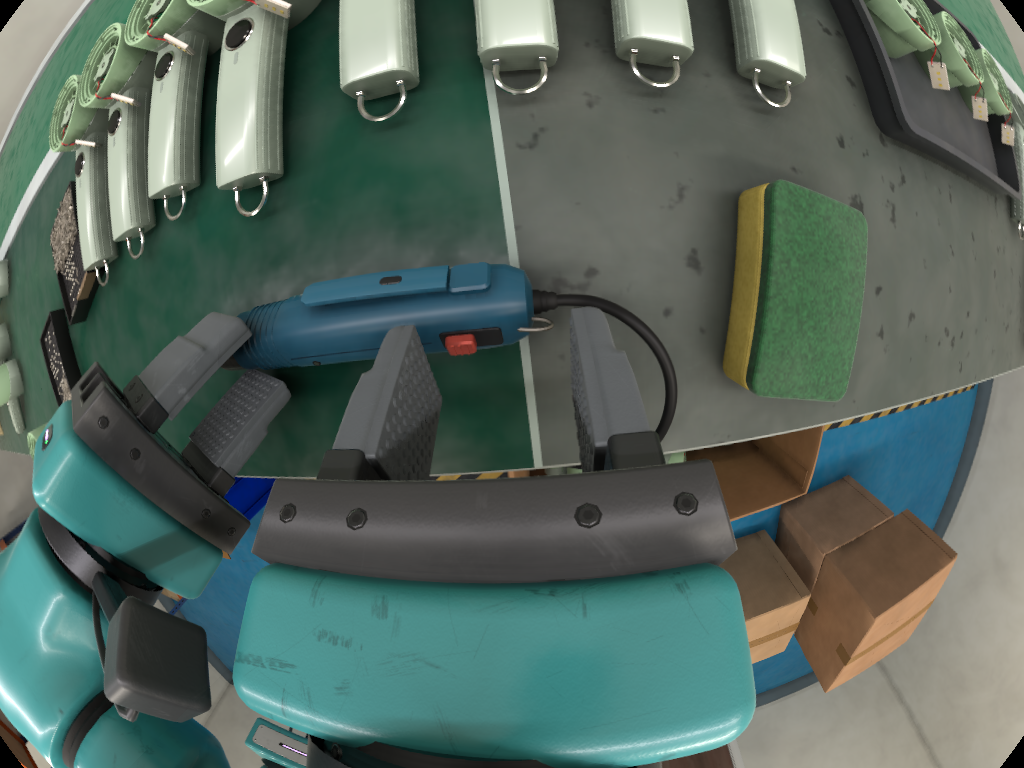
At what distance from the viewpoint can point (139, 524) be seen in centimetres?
8.4

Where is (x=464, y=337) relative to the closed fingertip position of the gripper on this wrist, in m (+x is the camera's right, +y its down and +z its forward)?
(-0.013, -0.008, 0.007)

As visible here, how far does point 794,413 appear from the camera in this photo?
0.170 meters

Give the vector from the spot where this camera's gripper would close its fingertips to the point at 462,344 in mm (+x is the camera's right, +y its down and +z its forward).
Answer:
(-14, -6, 6)

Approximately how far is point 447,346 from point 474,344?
10 mm

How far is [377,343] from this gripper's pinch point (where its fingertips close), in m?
0.051

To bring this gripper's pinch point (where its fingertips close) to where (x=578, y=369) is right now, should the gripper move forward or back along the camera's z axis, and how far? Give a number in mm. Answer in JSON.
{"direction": "back", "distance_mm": 29}

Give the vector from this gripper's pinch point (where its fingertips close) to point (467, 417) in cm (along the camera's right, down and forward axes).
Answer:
(-1.7, 2.5, 5.0)

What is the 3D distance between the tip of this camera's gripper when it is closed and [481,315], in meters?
0.017

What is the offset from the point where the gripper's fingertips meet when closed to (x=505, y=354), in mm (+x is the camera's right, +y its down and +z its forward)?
(2, -4, 40)

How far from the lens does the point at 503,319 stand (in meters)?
0.135

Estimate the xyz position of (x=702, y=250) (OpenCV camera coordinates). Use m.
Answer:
(0.088, -0.062, 0.151)

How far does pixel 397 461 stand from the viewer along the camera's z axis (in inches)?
3.81

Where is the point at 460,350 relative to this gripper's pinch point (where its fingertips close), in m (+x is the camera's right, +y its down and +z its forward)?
(-0.015, -0.004, 0.009)

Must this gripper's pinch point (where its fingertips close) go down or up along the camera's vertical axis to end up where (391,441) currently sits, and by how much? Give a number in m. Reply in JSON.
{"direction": "down", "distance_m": 0.024}

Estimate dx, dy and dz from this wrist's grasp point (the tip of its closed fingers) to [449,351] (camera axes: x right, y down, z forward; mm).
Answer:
(-19, -3, 10)

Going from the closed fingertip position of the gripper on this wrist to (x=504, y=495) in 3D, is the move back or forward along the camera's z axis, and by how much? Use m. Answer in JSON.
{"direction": "back", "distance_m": 0.066}

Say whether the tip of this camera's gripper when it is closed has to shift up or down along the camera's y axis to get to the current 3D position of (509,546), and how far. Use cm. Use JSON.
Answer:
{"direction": "down", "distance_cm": 3.6}
